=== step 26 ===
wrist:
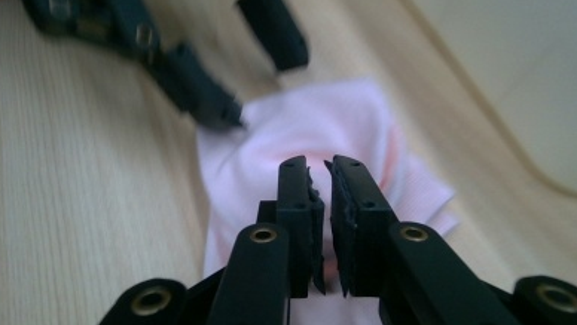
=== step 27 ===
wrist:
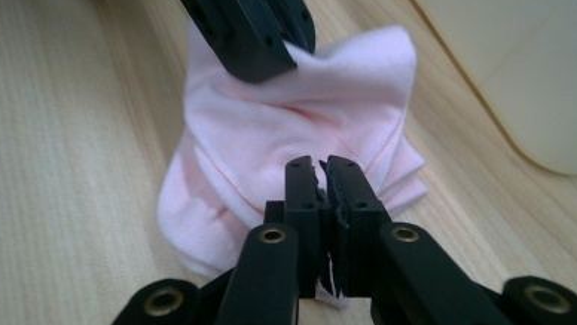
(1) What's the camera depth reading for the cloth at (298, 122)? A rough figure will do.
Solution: about 11cm
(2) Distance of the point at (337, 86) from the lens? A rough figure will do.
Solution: about 10cm
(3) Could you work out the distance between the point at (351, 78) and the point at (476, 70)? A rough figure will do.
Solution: about 10cm
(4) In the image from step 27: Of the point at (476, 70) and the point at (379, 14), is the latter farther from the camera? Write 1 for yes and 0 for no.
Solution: 1
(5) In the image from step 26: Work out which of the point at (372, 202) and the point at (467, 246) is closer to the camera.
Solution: the point at (372, 202)
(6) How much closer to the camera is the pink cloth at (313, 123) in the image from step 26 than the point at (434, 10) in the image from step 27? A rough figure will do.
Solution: 5cm
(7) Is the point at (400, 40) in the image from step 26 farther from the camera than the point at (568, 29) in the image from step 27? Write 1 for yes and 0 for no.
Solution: 1
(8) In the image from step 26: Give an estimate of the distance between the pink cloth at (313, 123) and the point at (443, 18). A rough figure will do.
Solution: about 11cm
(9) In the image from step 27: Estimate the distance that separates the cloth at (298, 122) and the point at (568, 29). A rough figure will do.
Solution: about 10cm
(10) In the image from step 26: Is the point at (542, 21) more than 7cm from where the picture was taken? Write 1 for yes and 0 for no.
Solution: 1
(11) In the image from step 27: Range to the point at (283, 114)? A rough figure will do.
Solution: about 11cm
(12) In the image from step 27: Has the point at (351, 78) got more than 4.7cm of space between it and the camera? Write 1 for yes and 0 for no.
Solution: 1
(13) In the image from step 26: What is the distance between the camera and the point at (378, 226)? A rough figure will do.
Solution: about 7cm
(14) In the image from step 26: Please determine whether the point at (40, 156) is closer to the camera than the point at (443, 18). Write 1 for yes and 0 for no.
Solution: 1
